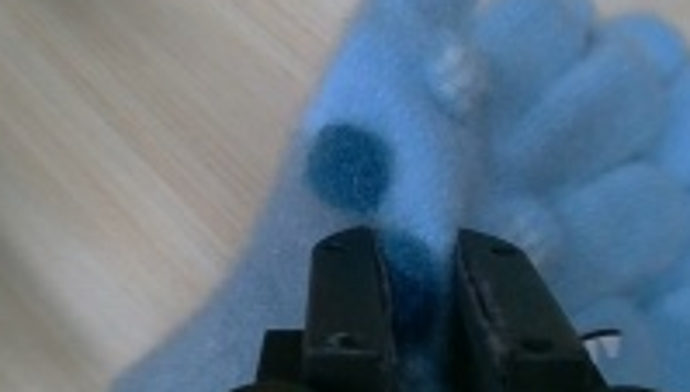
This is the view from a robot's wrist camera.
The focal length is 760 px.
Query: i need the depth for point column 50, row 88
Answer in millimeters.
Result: About 179 millimeters.
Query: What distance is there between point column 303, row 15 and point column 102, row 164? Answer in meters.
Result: Roughly 0.057 meters in a straight line.
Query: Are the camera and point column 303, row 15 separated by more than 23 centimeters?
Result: No
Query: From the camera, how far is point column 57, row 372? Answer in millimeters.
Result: Roughly 159 millimeters.
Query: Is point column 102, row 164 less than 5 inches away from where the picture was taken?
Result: No
